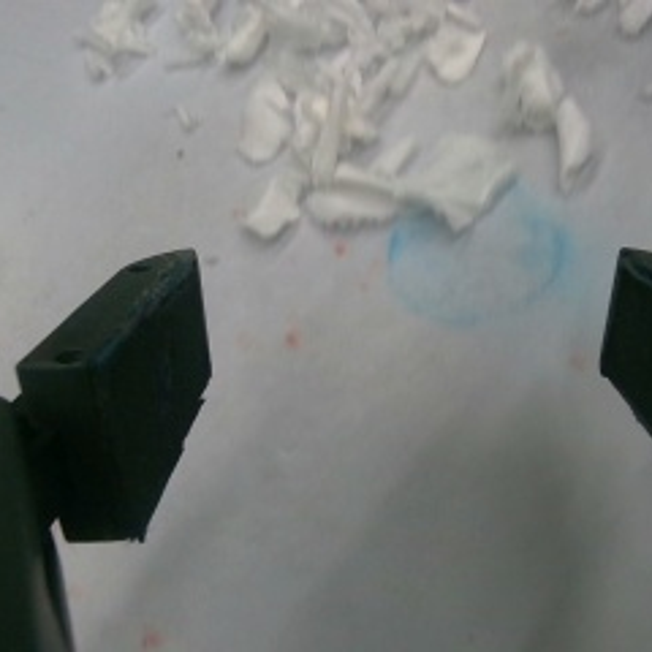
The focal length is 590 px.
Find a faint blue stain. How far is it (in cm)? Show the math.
Pixel: (465, 278)
Endpoints: (389, 284), (567, 235)
Span in the image = sqrt((567 - 389)**2 + (284 - 235)**2) = 185 px
Actual span ~ 4.6 cm
Distance from the camera = focal length * actual span / span in the image = 590 * 4.6 / 185 = 14.7 cm
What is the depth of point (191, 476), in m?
0.142
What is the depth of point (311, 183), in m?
0.175
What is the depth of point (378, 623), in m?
0.114
